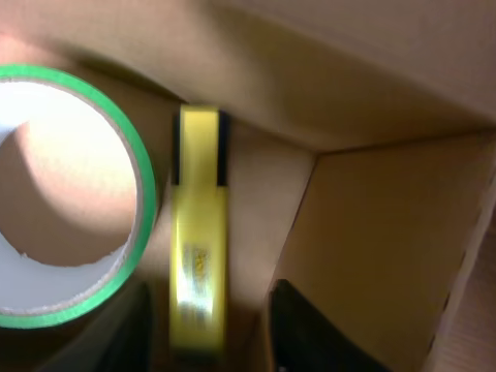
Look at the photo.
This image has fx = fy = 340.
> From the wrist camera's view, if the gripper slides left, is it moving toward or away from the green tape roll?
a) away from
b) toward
b) toward
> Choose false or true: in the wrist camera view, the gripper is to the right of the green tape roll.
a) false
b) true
b) true
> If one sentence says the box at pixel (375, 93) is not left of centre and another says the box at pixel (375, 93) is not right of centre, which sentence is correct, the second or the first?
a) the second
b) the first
b) the first
